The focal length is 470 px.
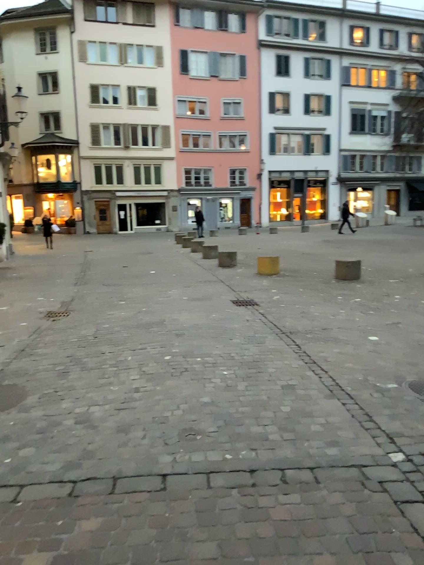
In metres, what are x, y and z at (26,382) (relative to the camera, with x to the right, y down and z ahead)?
(-1.60, 0.91, 4.03)

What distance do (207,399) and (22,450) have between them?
4.23ft

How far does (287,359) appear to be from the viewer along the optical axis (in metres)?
4.34

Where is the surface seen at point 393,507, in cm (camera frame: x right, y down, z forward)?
(83, 106, 213)

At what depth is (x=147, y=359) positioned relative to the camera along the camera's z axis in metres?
4.44

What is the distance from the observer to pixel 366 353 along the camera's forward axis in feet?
14.5

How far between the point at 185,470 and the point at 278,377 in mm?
1570

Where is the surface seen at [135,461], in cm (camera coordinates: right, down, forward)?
(-43, 103, 260)

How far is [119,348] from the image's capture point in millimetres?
4820

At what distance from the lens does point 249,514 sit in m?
2.10

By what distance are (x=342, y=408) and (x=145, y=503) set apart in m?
1.60

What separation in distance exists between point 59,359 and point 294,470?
2876mm

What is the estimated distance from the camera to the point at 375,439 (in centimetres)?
279

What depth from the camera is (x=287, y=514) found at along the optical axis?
2.10m

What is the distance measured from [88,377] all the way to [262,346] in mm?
1761

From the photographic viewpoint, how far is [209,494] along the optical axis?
2.26m

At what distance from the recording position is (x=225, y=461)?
2.57m

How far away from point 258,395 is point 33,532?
6.15ft
